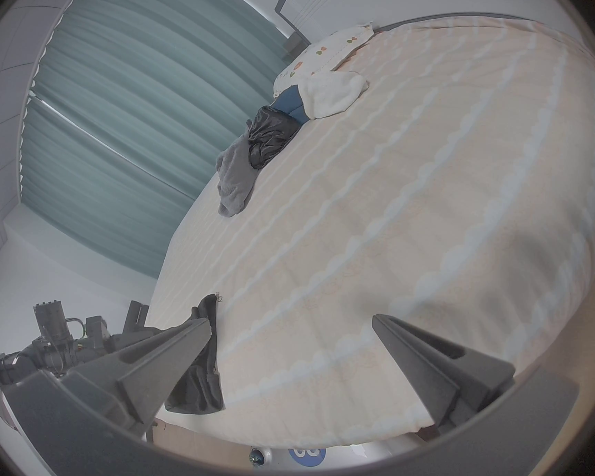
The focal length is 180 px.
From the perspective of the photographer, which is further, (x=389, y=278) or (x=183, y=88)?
(x=183, y=88)

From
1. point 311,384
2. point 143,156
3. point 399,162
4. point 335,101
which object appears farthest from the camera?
point 143,156

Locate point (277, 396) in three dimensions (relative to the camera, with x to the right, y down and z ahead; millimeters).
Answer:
(-19, 170, 154)

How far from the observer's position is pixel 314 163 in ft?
1.008

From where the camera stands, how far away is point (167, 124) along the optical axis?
1.123m

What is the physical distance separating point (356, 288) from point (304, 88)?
0.395 meters

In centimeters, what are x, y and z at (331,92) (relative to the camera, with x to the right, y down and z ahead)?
(7.6, -30.3, 30.6)

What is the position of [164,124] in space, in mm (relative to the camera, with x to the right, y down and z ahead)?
(-1123, -964, 1109)

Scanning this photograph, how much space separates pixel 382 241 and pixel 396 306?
0.060m

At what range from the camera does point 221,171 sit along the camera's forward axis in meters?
0.443

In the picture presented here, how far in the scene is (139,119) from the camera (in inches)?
39.27

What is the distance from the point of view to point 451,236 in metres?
0.118

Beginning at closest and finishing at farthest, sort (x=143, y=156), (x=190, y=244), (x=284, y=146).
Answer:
(x=284, y=146) → (x=190, y=244) → (x=143, y=156)

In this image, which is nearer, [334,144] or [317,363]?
[317,363]

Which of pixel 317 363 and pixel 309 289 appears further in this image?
pixel 309 289

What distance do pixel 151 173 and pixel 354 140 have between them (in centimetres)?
190.3

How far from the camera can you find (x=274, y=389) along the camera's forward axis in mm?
161

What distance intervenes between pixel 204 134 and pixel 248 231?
1.461 m

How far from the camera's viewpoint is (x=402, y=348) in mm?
66

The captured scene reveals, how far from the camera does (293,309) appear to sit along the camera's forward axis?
20.0 cm

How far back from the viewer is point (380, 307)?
0.137 meters

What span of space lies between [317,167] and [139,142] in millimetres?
1813

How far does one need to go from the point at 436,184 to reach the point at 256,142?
0.460m
